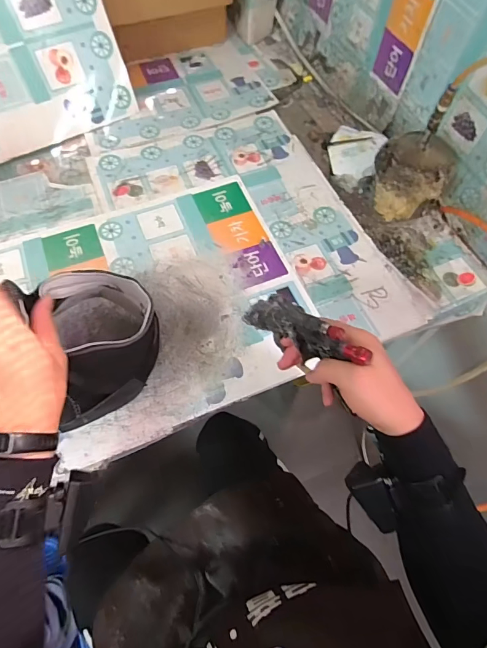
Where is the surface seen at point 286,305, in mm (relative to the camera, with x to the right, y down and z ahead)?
(42, -18, 373)

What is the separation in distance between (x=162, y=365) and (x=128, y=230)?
0.255 metres

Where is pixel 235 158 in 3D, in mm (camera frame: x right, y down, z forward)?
(-16, -311, 725)

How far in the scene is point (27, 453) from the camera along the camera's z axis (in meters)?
0.340

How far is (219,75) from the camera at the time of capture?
0.849 metres

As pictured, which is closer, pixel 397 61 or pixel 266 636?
pixel 266 636

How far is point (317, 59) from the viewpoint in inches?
33.41

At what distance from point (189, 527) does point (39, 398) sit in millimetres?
505

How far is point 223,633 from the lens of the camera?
38.9 cm

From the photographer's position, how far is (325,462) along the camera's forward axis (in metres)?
1.127

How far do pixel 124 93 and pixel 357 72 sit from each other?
0.464 meters

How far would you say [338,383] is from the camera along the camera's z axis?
353 millimetres

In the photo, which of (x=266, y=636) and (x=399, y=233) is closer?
(x=266, y=636)

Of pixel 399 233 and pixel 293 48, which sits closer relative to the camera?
pixel 399 233

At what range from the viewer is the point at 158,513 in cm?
111.5

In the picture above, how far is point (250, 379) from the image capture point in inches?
20.64

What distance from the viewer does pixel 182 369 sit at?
1.748 ft

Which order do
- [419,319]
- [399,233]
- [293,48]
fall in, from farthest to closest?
[293,48] → [399,233] → [419,319]

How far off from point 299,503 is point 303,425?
0.496 meters

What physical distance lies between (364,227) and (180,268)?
321mm

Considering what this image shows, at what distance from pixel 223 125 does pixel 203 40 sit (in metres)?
0.305

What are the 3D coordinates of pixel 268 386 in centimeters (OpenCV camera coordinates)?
(3.4, 8.4, 51.8)

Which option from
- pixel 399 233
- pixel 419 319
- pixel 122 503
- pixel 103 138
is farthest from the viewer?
pixel 122 503
